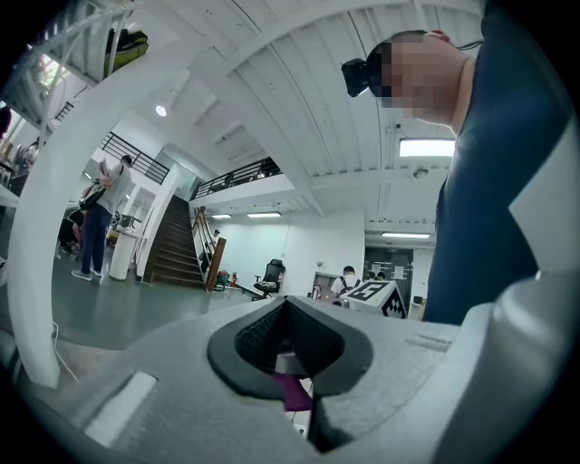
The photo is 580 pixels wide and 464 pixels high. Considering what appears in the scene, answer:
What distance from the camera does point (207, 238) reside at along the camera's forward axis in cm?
408.1

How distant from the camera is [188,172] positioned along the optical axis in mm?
6509

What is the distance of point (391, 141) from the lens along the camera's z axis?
134.2cm

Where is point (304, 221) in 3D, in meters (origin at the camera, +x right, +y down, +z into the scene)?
(0.436, -0.255, 3.749)

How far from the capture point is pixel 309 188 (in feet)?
7.91

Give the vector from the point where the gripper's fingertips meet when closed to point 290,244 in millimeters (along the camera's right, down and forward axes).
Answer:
(27, 319, 3627)

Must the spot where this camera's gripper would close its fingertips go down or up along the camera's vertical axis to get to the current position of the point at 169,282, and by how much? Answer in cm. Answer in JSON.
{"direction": "down", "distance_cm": 99.6}

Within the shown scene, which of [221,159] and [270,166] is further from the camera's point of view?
[221,159]

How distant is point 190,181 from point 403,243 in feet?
34.81

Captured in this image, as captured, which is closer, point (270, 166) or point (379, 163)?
point (379, 163)

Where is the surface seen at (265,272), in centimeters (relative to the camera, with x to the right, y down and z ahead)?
(-64.0, 115.1, 365.2)

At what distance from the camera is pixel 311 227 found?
11.790 ft

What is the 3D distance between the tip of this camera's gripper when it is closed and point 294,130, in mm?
2058

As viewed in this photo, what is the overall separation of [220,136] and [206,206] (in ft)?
11.76

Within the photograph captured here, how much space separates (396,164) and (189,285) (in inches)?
177.88

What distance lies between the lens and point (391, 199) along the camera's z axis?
2441 mm

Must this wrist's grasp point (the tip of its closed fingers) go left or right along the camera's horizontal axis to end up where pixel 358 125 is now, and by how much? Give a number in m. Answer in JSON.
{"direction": "right", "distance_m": 0.829}

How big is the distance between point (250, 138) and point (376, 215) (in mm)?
5599

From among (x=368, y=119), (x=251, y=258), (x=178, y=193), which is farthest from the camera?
(x=178, y=193)

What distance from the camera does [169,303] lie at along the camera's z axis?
147.0cm

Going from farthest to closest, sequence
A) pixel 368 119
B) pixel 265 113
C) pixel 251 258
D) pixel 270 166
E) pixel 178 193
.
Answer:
pixel 178 193
pixel 251 258
pixel 270 166
pixel 265 113
pixel 368 119

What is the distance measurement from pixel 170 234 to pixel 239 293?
2645mm

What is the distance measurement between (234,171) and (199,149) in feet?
10.93

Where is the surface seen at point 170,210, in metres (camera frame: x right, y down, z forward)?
(-4.365, -0.741, 4.096)

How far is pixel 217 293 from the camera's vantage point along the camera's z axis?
2957mm

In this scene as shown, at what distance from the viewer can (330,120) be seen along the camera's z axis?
1.36 meters

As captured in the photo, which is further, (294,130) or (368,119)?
(294,130)
